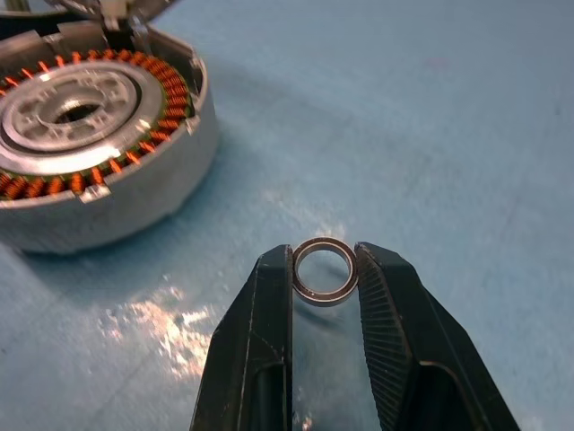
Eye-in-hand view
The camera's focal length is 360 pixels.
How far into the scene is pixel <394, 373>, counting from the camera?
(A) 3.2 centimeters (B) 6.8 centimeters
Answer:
B
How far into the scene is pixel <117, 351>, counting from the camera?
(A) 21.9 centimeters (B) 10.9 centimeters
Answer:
B
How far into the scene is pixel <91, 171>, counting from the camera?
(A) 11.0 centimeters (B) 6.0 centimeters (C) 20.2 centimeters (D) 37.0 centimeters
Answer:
A
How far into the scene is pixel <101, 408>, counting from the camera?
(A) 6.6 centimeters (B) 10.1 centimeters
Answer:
B
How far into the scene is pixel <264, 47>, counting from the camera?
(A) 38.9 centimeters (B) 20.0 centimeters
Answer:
B
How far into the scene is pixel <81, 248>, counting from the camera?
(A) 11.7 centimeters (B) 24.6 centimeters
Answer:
A
